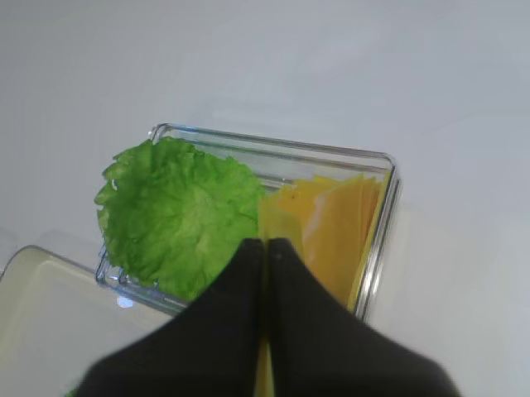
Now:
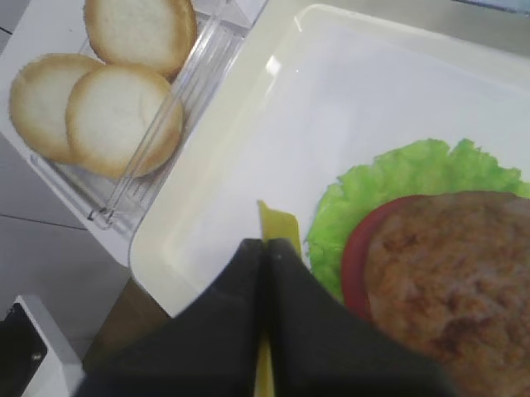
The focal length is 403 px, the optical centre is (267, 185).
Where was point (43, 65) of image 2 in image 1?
out of view
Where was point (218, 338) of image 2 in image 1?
on the gripper
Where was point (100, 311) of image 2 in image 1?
out of view
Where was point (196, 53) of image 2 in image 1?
out of view
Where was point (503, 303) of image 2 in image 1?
out of view
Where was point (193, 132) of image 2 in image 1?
out of view
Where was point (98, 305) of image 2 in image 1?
out of view
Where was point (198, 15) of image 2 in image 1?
out of view
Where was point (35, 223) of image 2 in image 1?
out of view
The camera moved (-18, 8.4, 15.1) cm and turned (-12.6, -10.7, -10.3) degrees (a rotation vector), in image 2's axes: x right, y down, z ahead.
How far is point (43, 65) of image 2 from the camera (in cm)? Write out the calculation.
Same point in image 1: out of view, so can't triangulate
Depth by eye: about 32.8 cm
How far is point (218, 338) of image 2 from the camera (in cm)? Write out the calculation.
Same point in image 1: it moves with the camera, so can't triangulate
Depth by eye: about 6.5 cm
